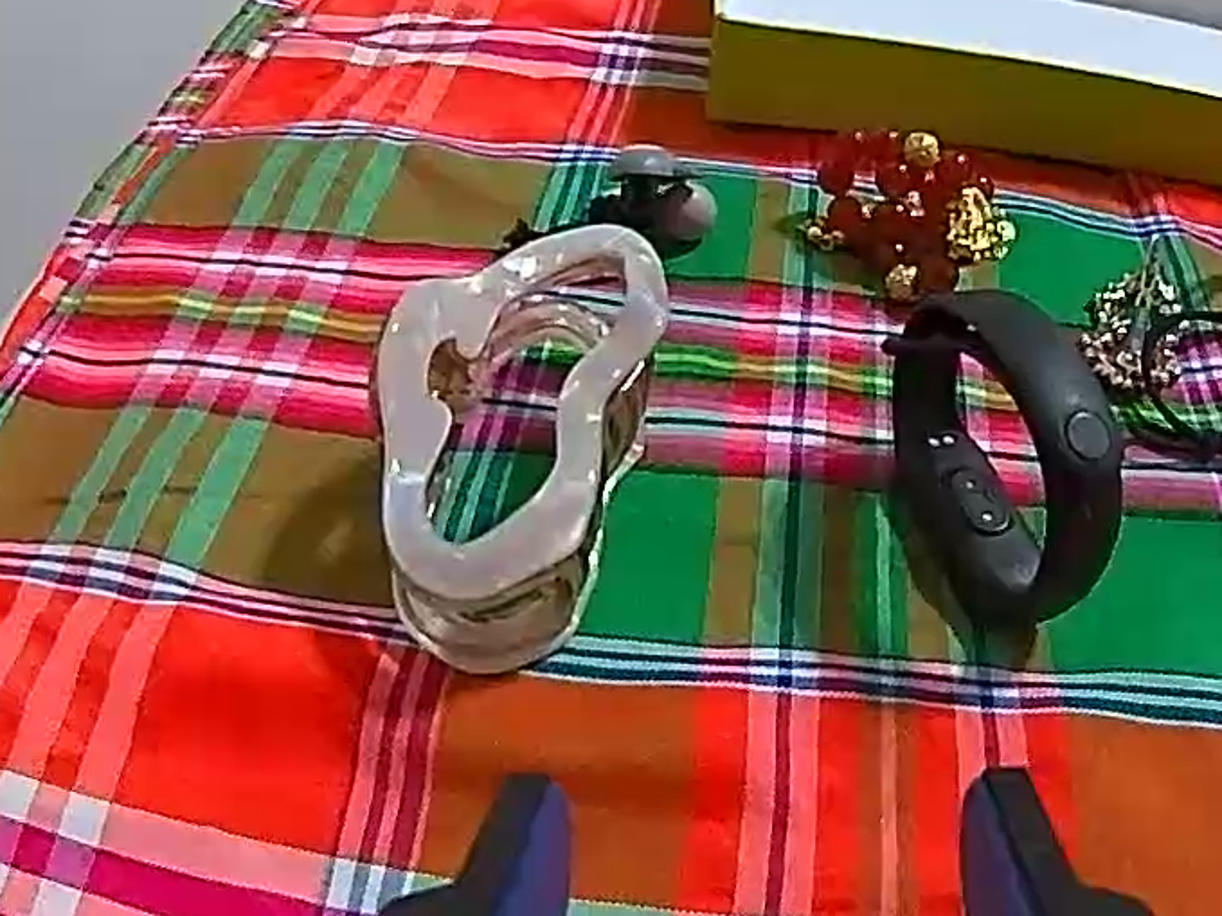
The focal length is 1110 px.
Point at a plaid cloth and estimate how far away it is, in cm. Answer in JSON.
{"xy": [121, 749], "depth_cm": 16.8}
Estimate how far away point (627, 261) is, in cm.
21.0
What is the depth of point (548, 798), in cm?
11.2
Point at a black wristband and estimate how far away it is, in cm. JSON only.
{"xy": [1010, 578], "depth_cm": 20.1}
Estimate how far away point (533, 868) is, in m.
0.105
